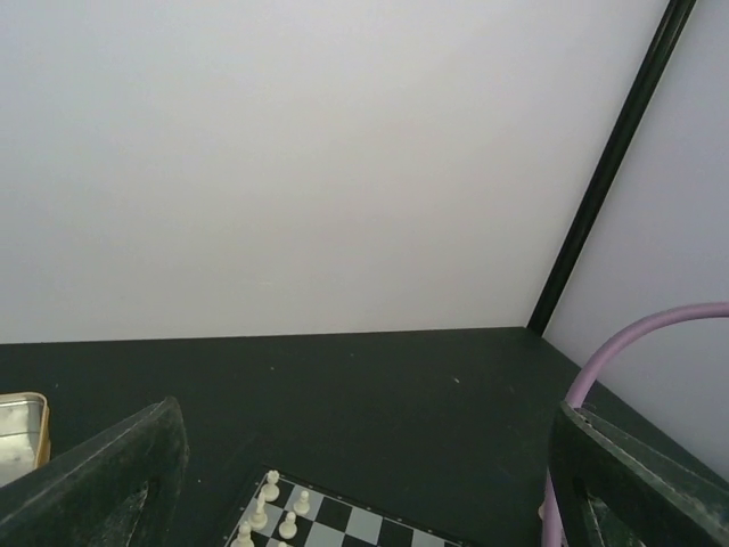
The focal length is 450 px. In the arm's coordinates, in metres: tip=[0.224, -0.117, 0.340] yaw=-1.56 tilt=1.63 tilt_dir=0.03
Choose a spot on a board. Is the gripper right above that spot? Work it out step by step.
Board: at (337, 521)
Spot straight below the gripper: below the image
Gap right in the image ≈ 0.044 m
Gap up in the image ≈ 0.234 m
Image right, in the arm's axes = (cos(yaw), sin(yaw)) = (cos(-1.56), sin(-1.56)) = (0.011, -1.000)
Image up, in the arm's axes = (-sin(yaw), cos(yaw)) = (1.000, 0.011)
Move = gap right · image right + gap up · image up = 0.044 · (0.011, -1.000) + 0.234 · (1.000, 0.011) = (0.234, -0.041) m
New position = tip + move = (0.224, -0.117) + (0.234, -0.041) = (0.458, -0.158) m
Length of the move = √(0.234² + (-0.041)²) = 0.238 m
Lined up (within 0.02 m)? 0.238 ≥ 0.02, so no
